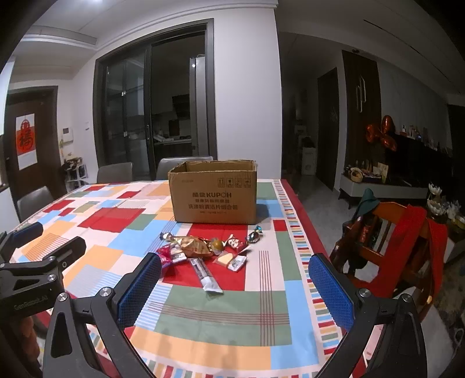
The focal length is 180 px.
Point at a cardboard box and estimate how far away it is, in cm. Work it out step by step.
Position in the image: (209, 192)
Edges: (170, 192), (256, 192)
Apparent size = 256 - 170 = 86 px
Real size: about 23.1 cm
Depth = focal length * real size / apparent size = 180 * 23.1 / 86 = 48.3 cm
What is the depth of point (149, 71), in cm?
139.6
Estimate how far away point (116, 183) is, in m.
0.960
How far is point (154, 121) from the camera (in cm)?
362.8
